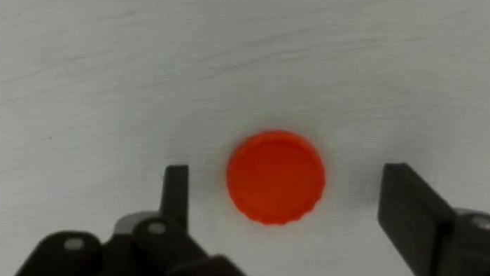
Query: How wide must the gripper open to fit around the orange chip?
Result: 0.033 meters
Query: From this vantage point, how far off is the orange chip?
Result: 0.171 meters
